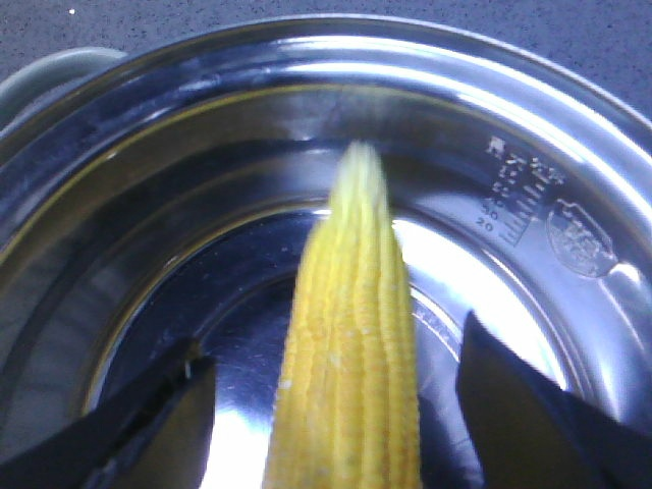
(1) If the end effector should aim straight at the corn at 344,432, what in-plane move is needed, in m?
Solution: 0.002 m right and 0.019 m down
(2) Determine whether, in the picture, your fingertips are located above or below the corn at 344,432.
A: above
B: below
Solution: A
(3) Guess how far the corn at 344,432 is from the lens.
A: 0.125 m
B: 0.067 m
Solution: A
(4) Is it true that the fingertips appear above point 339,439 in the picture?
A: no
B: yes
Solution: B
